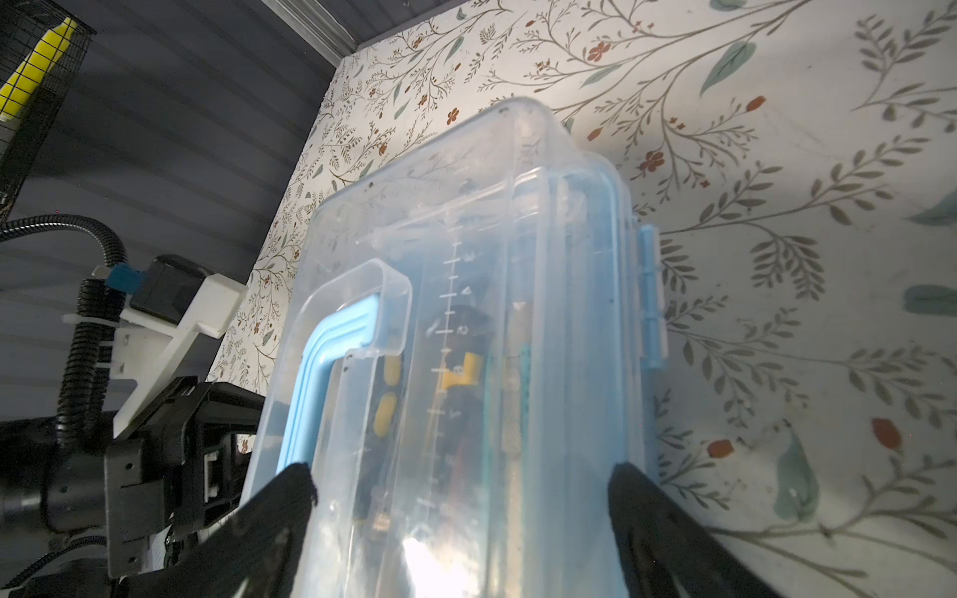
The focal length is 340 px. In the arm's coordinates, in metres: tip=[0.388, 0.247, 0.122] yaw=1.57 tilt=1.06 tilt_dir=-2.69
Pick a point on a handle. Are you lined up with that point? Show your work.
Handle: pixel (310, 373)
Going straight down, the gripper lands at: (506, 478)
Offset right in the image ≈ -0.103 m
Offset up in the image ≈ 0.044 m
Image right, in the arm's axes = (cos(yaw), sin(yaw)) = (cos(1.57), sin(1.57)) = (0.001, 1.000)
Image up, in the arm's axes = (-sin(yaw), cos(yaw)) = (-1.000, 0.001)
Move = offset right × image right + offset up × image up = -0.103 × (0.001, 1.000) + 0.044 × (-1.000, 0.001) = (-0.044, -0.103) m
Target = tip + move = (0.388, 0.247) + (-0.044, -0.103) = (0.344, 0.144) m
Distance to move = √((-0.044)² + (-0.103)²) = 0.112 m
Lined up (within 0.02 m)? 0.112 ≥ 0.02, so no
